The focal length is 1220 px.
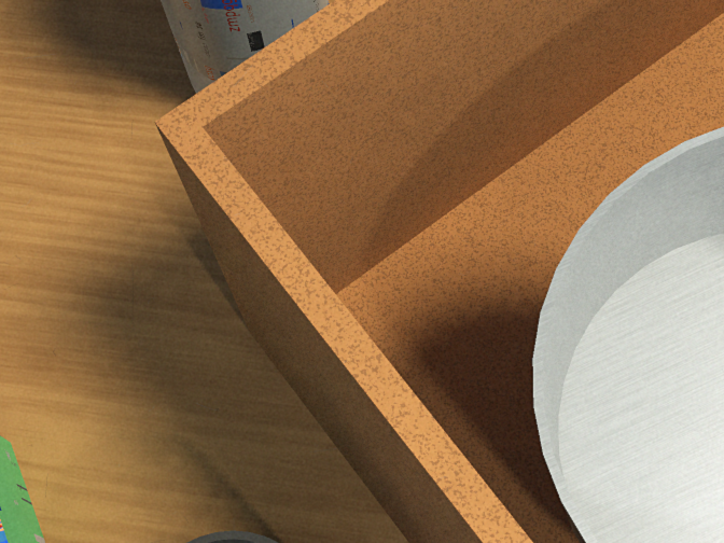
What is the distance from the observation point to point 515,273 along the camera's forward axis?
575 millimetres

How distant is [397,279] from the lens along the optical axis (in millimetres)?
577

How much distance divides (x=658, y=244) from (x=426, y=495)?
0.483 ft

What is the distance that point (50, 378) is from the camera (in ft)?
1.87

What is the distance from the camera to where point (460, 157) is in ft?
1.76

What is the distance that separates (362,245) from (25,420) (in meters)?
0.18

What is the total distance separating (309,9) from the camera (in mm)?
542

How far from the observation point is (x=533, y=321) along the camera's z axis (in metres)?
0.57

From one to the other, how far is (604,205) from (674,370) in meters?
0.10

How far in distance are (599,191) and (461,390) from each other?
4.73 inches

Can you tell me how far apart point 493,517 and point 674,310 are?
0.17 m

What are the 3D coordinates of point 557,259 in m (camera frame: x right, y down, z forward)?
(0.093, -0.006, 0.577)

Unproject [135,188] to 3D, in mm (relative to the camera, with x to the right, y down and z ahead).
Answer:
(-112, -41, 602)

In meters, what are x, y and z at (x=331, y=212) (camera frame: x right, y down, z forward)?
(-0.012, -0.024, 0.489)

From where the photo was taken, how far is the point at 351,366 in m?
0.34

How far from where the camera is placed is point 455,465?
32.8 cm

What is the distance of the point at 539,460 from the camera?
545 mm
